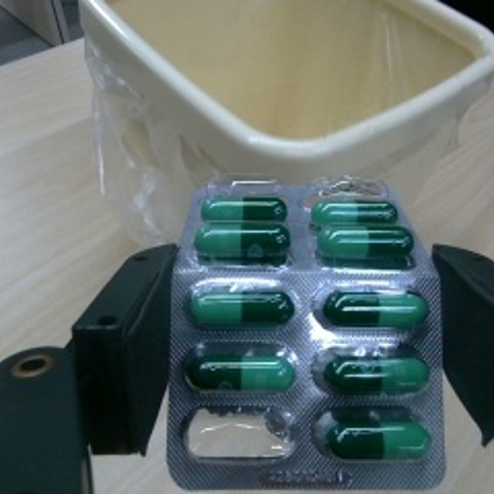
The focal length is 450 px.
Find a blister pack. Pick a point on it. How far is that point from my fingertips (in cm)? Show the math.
Where the fingertips would meet: at (307, 276), depth ≈ 11.4 cm
Blister pack: at (307, 334), depth ≈ 8.4 cm
Forward = object depth − fingertip depth = 8.4 − 11.4 = -3.0 cm
Right of the fingertips ≈ -0.2 cm
Down from the fingertips ≈ 0.9 cm
Straight-line distance = √(forward² + right² + down²) = √((-3.0)² + (-0.2)² + 0.9²) = 3.1 cm
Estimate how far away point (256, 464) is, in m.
0.078
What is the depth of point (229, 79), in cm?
30.3
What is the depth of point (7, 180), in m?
0.328
